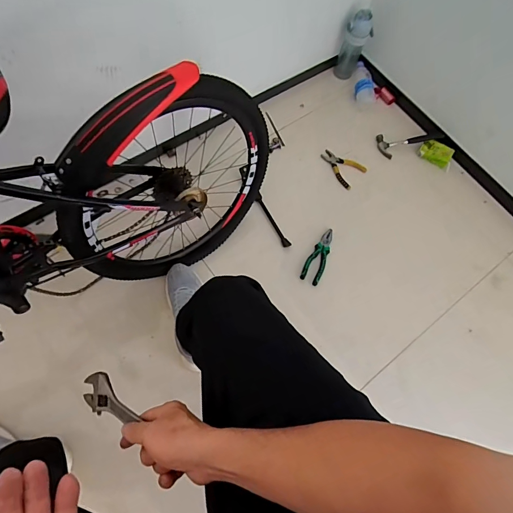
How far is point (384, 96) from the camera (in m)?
1.30
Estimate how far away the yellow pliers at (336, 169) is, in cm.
120.8
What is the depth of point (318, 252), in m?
1.08
